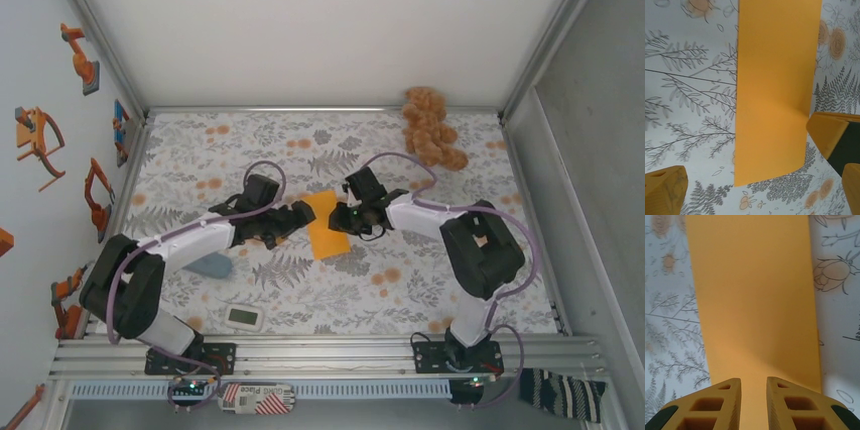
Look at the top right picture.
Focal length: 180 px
the paper at (774, 89) from fingertips, gripper axes (centimetres): right: 1, up: 1 and forward: 10
